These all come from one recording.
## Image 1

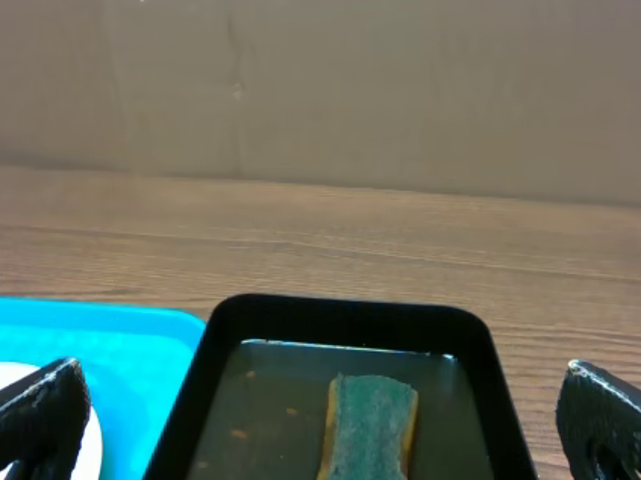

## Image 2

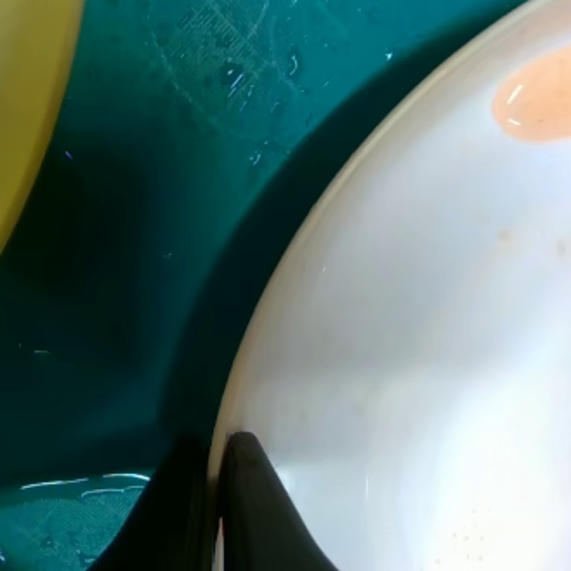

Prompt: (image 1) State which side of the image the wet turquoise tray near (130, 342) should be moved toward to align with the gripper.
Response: Right.

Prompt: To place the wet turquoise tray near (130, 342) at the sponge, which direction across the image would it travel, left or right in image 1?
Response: Right.

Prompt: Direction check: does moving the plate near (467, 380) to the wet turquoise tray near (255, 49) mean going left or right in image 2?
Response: Left.

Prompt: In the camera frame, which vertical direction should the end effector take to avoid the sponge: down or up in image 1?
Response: Up.

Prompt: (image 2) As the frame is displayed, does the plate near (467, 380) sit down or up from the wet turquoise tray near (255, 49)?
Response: Down.

